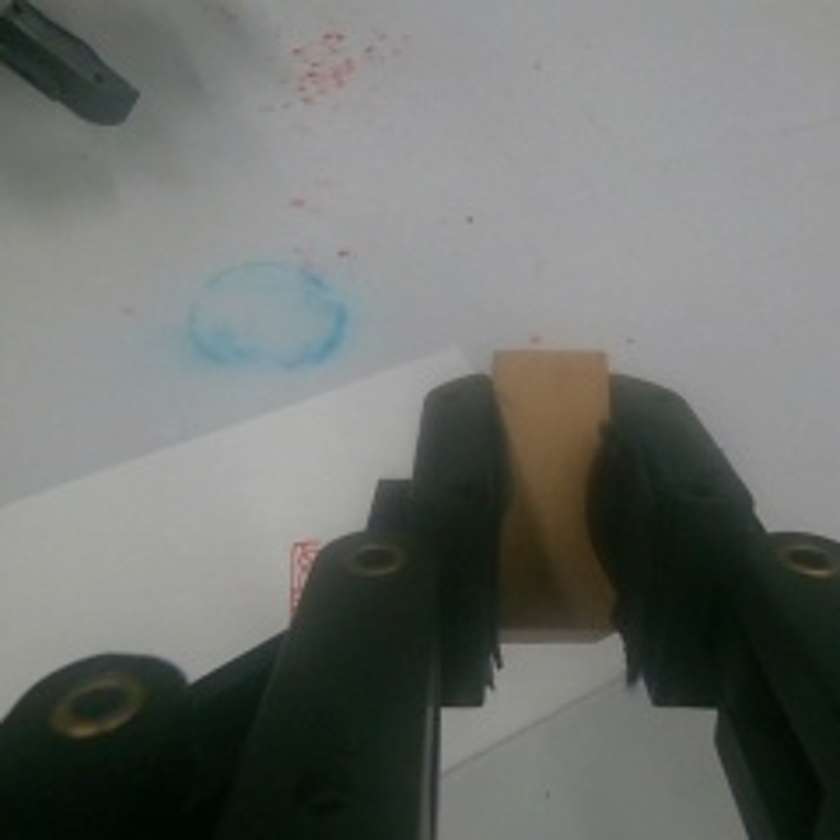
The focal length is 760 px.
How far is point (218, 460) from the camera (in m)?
0.210
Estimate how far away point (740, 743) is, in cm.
7.2
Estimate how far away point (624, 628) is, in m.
0.088
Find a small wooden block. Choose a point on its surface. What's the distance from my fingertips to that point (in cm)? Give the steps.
Where the fingertips would meet: at (544, 478), depth ≈ 11.2 cm
Small wooden block: at (551, 474), depth ≈ 10.0 cm
Forward = object depth − fingertip depth = 10.0 − 11.2 = -1.2 cm
Right of the fingertips ≈ 0.0 cm
Down from the fingertips ≈ -0.1 cm
Distance = √(forward² + right² + down²) = √((-1.2)² + 0.0² + (-0.1)²) = 1.2 cm
